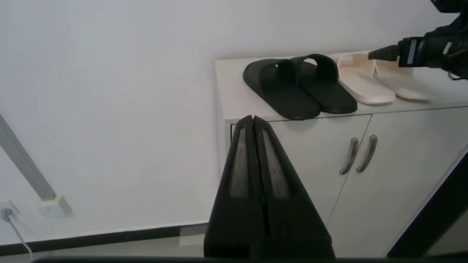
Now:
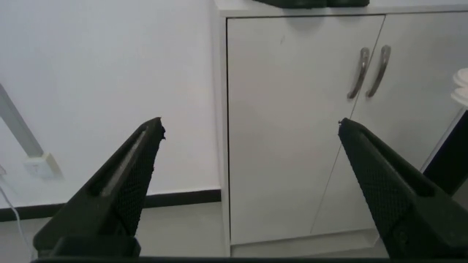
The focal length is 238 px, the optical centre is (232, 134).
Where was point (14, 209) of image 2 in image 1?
[25, 244]
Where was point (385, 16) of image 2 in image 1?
[371, 115]
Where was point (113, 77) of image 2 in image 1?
[122, 132]
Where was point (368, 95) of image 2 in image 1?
[358, 170]
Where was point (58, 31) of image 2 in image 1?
[72, 96]
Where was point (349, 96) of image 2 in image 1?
[342, 172]
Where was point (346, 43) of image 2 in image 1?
[338, 135]
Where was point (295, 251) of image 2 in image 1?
out of view
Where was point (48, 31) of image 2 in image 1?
[63, 96]
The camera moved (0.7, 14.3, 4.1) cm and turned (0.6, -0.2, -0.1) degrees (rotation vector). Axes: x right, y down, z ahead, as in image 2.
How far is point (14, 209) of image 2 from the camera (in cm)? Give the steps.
In image 1: (25, 244)
Lens distortion: small
Corrected for the turn = (25, 244) rotated by (-0.6, 0.2, 0.1) degrees = (25, 246)
Parallax in y = 246 - 209 = 37 px
Pixels from centre = 246 - 134 = 112 px
Depth = (focal length × move down - pixels from centre × move ahead) / parallax = (238 × 14.3 - 112 × 4.1) / 37 = (3403.4 - 459.2) / 37 = 2944.2 / 37 = 79.6 cm
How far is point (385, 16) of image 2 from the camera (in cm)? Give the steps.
In image 1: (371, 115)
Lens distortion: small
Corrected for the turn = (371, 115) rotated by (-0.6, 0.2, 0.1) degrees = (372, 118)
Parallax in y = 118 - 16 = 102 px
Pixels from centre = 118 - 134 = -16 px
Depth = (focal length × move down - pixels from centre × move ahead) / parallax = (238 × 14.3 - (-16) × 4.1) / 102 = (3403.4 - (-65.6)) / 102 = 3469 / 102 = 34.0 cm
